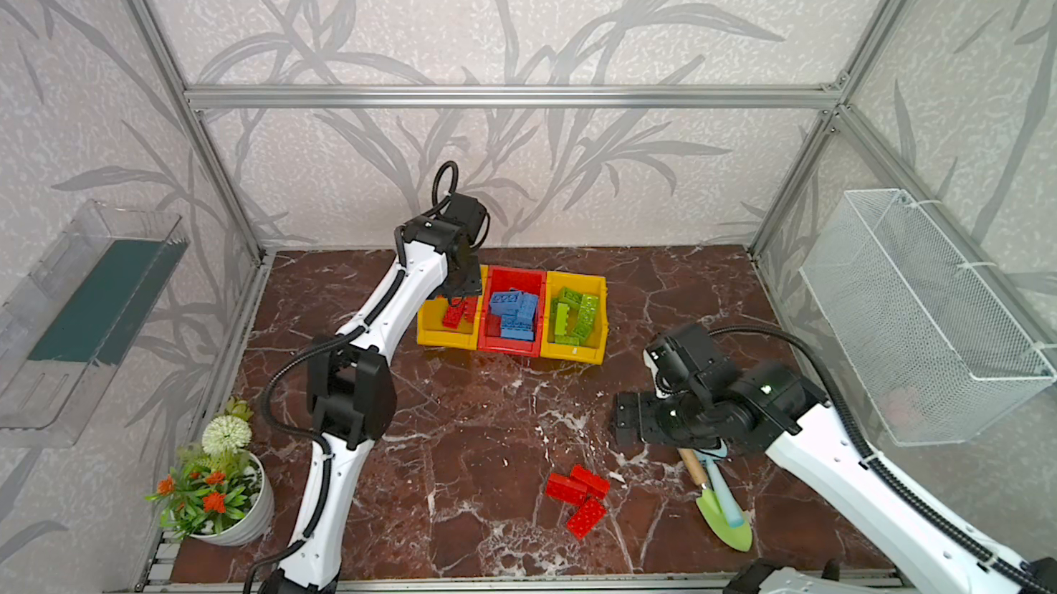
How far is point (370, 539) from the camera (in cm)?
82.9
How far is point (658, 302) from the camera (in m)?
1.14
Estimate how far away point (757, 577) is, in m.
0.66
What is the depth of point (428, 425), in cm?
95.1
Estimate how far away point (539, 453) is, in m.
0.92
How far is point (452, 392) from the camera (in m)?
1.00
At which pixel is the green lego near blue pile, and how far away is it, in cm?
(587, 309), 109.0 cm
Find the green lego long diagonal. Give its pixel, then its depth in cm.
(561, 319), 104.8 cm
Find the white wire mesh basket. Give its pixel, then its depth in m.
(931, 350), 0.650 m
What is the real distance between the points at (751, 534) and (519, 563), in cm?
36.8
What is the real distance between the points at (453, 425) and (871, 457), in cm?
64.0
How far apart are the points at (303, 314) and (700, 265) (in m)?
0.89
